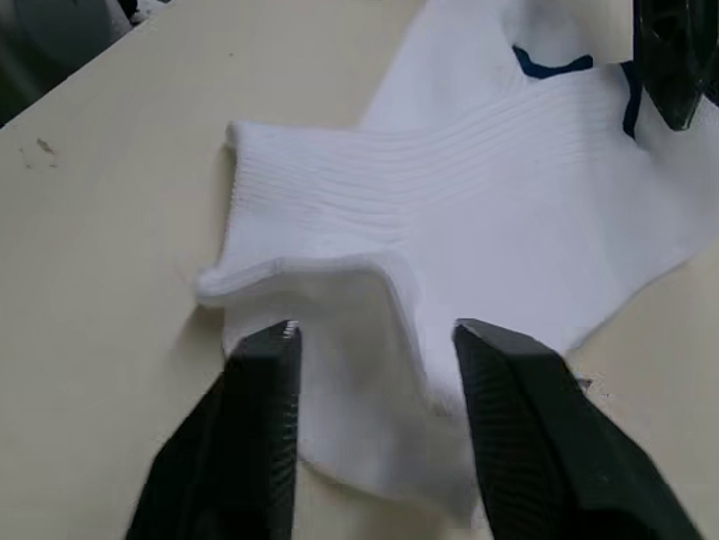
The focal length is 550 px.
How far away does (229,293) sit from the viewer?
115mm

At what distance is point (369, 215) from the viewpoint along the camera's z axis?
0.142m

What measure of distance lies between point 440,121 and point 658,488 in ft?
0.453

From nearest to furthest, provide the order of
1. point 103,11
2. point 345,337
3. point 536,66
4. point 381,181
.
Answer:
1. point 345,337
2. point 381,181
3. point 536,66
4. point 103,11

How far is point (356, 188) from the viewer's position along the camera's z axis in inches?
5.68

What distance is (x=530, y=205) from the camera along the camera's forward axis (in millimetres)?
171

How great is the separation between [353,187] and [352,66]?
6.4 centimetres

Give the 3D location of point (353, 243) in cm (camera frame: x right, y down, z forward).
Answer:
(-0.2, -0.6, 13.4)

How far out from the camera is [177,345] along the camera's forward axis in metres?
0.120

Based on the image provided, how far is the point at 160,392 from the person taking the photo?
0.376ft

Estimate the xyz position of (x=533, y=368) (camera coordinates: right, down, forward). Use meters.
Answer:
(0.023, 0.013, 0.074)

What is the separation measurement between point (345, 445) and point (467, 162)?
3.81 inches

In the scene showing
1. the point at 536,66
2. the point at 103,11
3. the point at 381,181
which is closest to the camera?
the point at 381,181

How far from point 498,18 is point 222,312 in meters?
0.178

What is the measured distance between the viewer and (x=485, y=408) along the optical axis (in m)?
0.084

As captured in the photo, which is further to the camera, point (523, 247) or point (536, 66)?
point (536, 66)

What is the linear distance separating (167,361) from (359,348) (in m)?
0.043

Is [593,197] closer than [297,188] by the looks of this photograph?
No

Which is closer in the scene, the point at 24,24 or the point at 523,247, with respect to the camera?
the point at 523,247

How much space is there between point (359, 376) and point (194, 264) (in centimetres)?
5.0

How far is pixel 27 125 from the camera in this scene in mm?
133

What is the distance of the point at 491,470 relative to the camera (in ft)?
0.267

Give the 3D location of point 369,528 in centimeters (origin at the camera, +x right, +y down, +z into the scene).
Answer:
(0.2, 5.3, 11.2)
